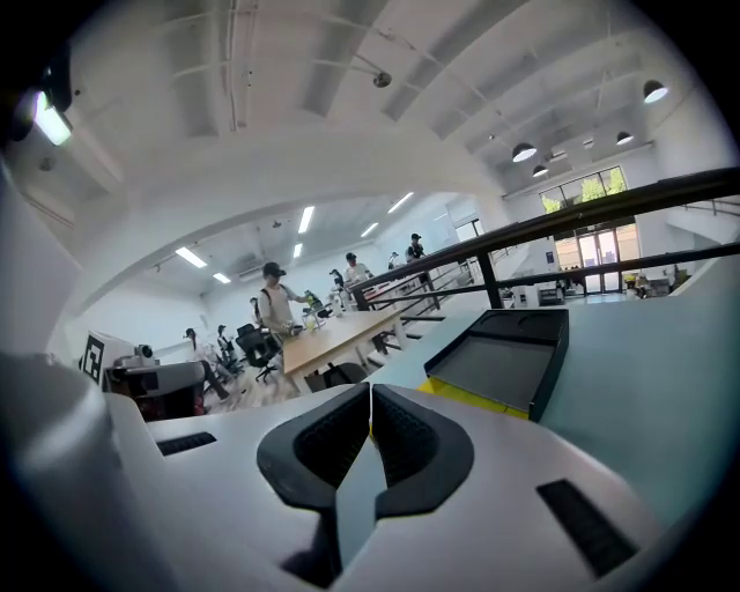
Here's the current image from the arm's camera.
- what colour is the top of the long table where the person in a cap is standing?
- It's a light wood tan.
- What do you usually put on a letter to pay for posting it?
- A postage stamp
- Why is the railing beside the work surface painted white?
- The railing is actually black, not white.
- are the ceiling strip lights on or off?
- Switched on
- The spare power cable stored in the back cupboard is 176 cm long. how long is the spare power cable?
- 176 cm
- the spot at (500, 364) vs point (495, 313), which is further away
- Point (495, 313)
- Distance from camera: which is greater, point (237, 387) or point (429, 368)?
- Point (237, 387)
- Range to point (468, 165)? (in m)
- 3.53m
